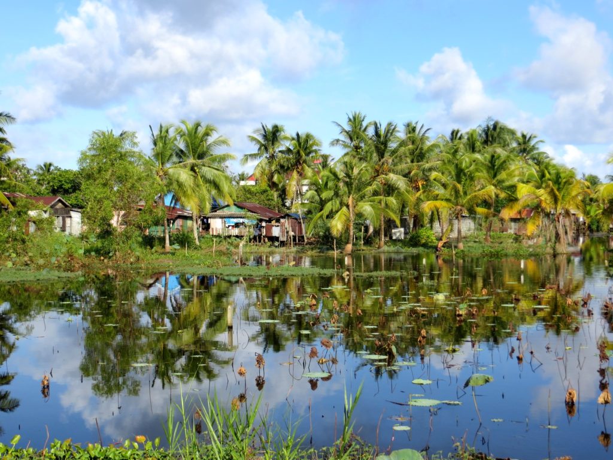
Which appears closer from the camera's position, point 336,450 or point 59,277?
point 336,450

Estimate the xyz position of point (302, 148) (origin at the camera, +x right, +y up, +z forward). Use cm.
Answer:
(-35, 638, 4544)

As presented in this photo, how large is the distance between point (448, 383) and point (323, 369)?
1945 mm

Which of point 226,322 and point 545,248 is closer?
point 226,322

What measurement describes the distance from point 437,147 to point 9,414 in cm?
4087

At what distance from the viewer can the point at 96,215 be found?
1062 inches

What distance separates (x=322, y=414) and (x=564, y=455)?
2.76m

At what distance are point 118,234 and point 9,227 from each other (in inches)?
183

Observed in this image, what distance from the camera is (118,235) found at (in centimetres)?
2773

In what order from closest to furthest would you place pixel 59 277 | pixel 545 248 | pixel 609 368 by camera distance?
pixel 609 368
pixel 59 277
pixel 545 248

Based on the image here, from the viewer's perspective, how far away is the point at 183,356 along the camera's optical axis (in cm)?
988

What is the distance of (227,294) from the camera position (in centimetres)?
1762

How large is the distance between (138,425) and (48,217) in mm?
22568

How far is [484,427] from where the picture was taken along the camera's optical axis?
674 cm

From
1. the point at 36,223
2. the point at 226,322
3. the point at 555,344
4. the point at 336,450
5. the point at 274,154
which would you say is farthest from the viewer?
the point at 274,154

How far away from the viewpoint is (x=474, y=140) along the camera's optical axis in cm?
4712

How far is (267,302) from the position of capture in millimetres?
16125

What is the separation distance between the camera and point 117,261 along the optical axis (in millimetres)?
27375

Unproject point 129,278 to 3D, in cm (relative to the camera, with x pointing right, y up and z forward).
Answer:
(-676, -186, 2225)

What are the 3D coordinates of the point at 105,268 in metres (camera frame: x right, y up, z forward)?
(-9.06, -1.71, 26.27)

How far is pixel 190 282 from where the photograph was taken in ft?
71.3

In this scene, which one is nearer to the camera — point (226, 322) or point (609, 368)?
point (609, 368)

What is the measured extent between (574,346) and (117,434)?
801 centimetres
